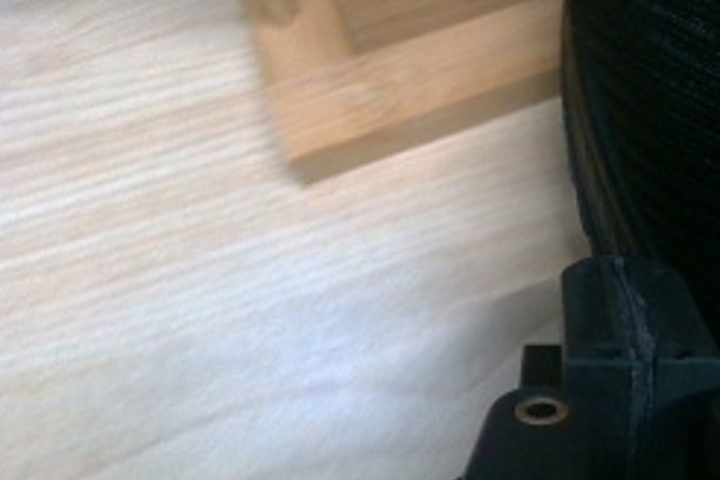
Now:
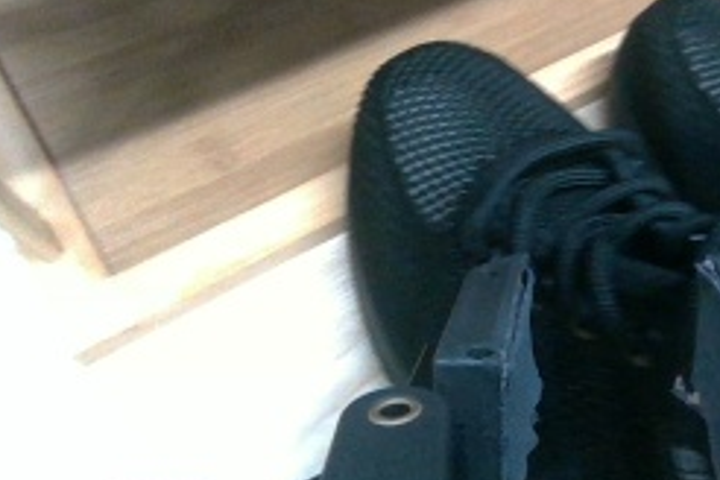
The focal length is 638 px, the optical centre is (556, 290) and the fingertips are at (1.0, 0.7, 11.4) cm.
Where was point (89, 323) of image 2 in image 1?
[319, 118]
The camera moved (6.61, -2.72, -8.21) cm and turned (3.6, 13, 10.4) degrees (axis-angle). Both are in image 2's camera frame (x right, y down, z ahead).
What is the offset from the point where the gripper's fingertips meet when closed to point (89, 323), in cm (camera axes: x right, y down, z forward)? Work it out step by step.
Same point in image 1: (319, 118)
Lens distortion: small
With the camera's turn undone = (319, 118) rotated by (-3.6, -13, -10.4) degrees = (113, 206)
Parallax in y = 206 − 323 = -117 px
Pixels from centre = 206 − 290 = -84 px
Depth = (focal length × move down − pixels from centre × move ahead) ÷ parallax = (638 × (-2.72) − (-84) × (-8.21)) ÷ (-117) = (-1735.36 − 689.64) ÷ (-117) = -2425 ÷ (-117) = 20.7 cm
Right of the camera ≈ -15.3 cm
Down from the camera ≈ 1.1 cm
Offset = (right, down, depth) − fingertips = (-15.3, 1.1, 20.7) − (1.0, 0.7, 11.4) = (-16.3, 0.4, 9.3) cm
If I closed now, would that point be between the fingertips? no
